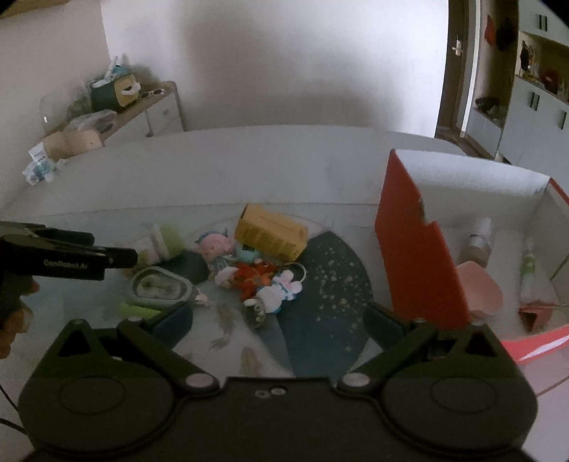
[INFO] the yellow box actual length: 69 millimeters
[INFO] the yellow box_width: 42 millimeters
